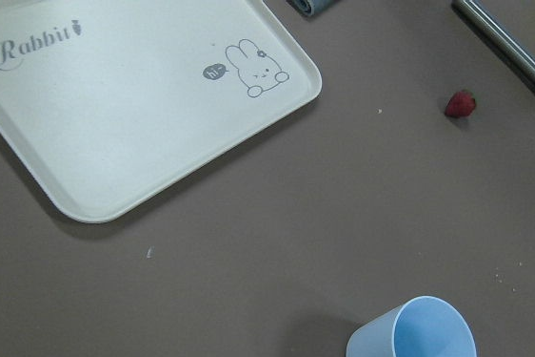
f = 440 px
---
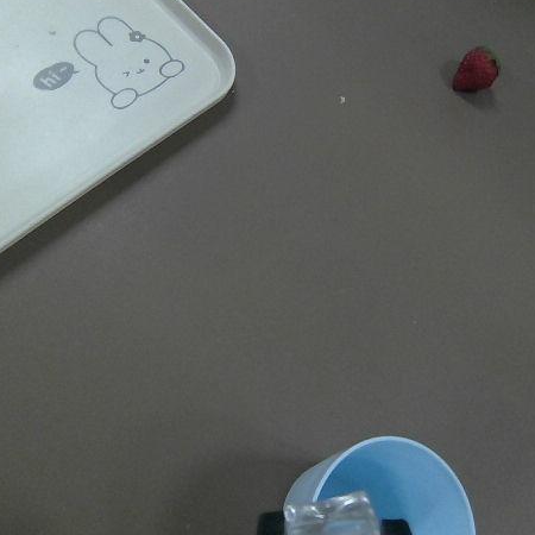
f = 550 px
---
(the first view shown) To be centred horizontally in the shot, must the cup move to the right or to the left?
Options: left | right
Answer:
left
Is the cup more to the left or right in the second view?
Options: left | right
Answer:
right
